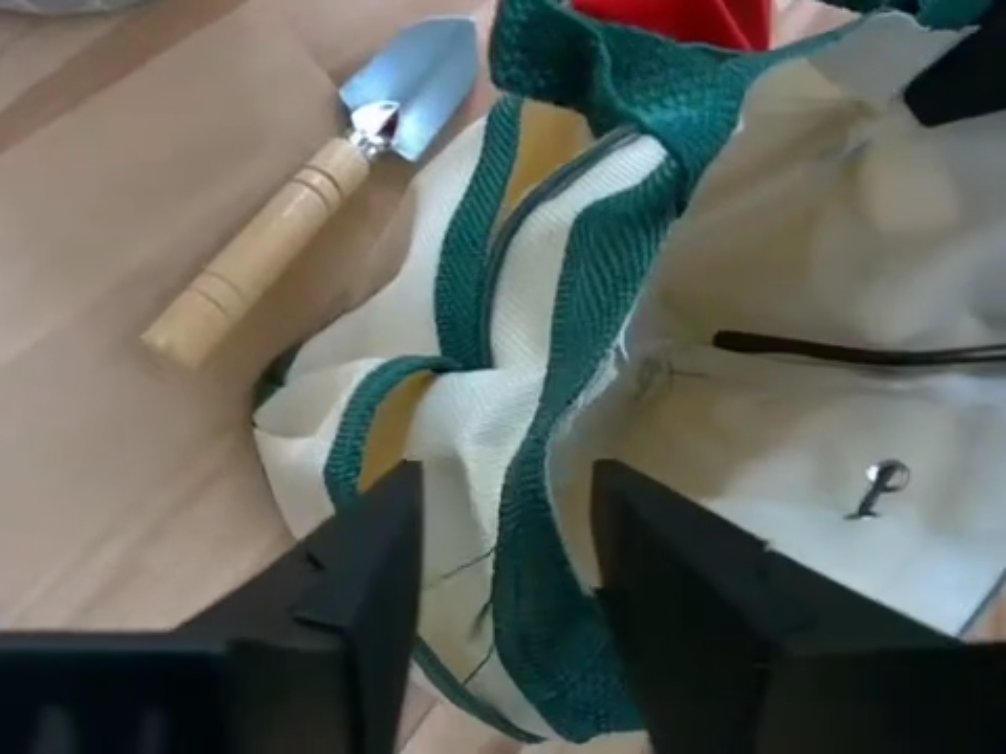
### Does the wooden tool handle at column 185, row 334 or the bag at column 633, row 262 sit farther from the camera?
wooden tool handle

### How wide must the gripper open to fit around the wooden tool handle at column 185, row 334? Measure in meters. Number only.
0.017

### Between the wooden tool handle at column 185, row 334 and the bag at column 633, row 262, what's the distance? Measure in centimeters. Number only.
13.3

